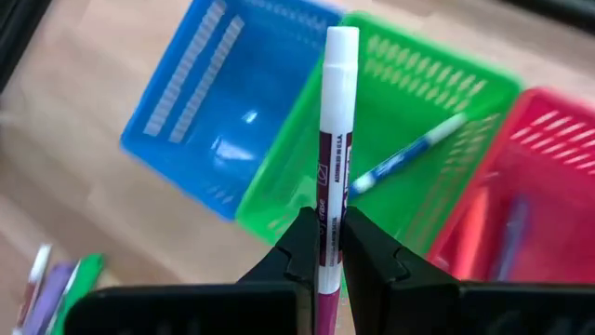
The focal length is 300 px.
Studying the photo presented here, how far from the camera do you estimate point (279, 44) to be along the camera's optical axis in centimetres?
25.5

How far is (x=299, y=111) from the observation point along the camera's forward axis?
0.19m

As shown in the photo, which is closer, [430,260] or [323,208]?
[323,208]

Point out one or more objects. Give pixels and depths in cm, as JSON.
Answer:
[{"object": "blue-and-white marker", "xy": [408, 155], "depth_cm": 21.7}, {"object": "blue basket", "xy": [214, 102], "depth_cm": 26.7}, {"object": "green basket", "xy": [408, 102], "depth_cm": 22.7}, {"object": "red basket", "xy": [530, 177], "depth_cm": 20.4}]

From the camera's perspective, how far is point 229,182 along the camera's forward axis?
247mm

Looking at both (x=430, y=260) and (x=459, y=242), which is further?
(x=459, y=242)

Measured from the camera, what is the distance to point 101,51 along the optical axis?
1.016 feet

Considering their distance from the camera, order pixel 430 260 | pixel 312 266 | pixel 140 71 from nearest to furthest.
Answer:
pixel 312 266
pixel 430 260
pixel 140 71

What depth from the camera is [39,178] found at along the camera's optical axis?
314 millimetres

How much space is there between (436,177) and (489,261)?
6.6 centimetres

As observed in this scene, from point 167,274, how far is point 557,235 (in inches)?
11.87

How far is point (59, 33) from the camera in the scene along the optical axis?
1.071 ft

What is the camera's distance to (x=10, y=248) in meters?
0.31

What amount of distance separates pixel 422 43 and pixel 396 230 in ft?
0.42

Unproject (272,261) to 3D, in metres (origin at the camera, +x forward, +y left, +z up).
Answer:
(0.068, 0.007, -0.021)

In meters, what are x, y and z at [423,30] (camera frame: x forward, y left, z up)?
(0.234, -0.094, 0.108)

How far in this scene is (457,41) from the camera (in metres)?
0.23

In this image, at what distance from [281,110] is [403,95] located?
0.10 meters
